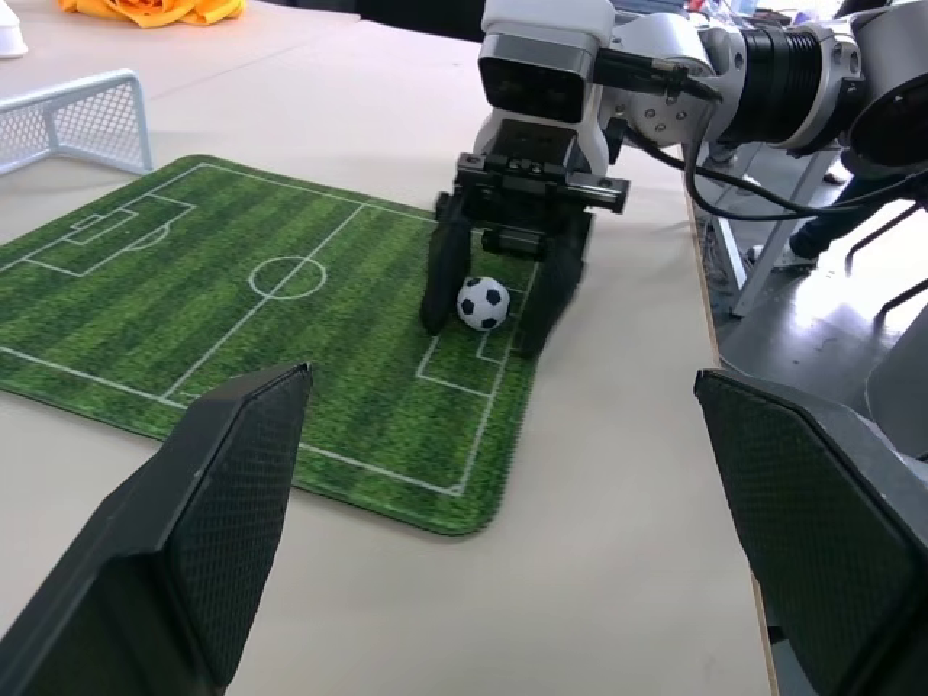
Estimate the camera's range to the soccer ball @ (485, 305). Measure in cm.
24.3cm.
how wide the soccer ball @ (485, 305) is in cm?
2.2cm.
